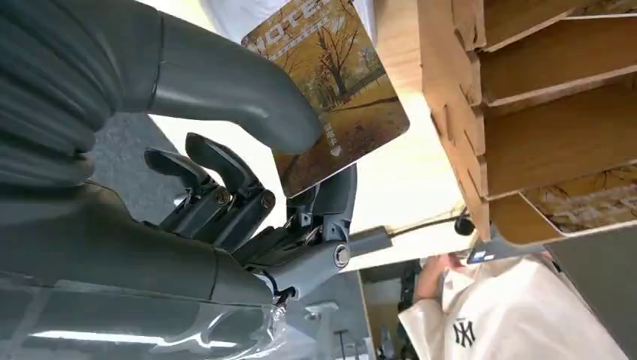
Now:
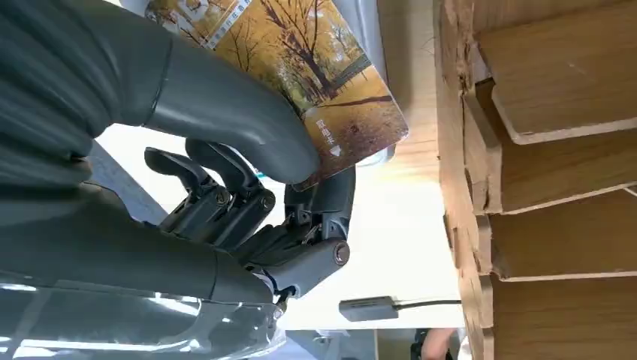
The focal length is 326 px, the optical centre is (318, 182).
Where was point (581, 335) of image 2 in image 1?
[547, 160]
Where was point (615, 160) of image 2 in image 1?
out of view
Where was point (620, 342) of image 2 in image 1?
[573, 157]
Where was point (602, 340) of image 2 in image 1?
[562, 159]
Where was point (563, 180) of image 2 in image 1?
[525, 19]
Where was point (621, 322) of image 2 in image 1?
[573, 146]
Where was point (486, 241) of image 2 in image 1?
[477, 73]
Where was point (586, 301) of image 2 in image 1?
[548, 139]
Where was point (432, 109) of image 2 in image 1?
[413, 16]
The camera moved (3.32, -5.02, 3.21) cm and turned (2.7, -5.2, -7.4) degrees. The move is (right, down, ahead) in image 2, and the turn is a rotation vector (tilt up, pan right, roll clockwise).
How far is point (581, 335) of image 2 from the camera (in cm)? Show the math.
Match in image 1: (547, 160)
Lens distortion: small
Corrected for the turn = (547, 160) rotated by (-2.7, 5.2, 7.4) degrees = (594, 208)
Shift in y = 208 - 335 = -127 px
Pixels from centre = 208 - 182 = 26 px
Depth = (focal length × move down - pixels from centre × move ahead) / shift = (326 × (-5.02) - 26 × 3.21) / (-127) = (-1636.52 - 83.46) / (-127) = -1719.98 / (-127) = 13.5 cm
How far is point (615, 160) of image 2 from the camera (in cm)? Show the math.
Match in image 1: out of view, so can't triangulate
Depth ≈ 9.7 cm
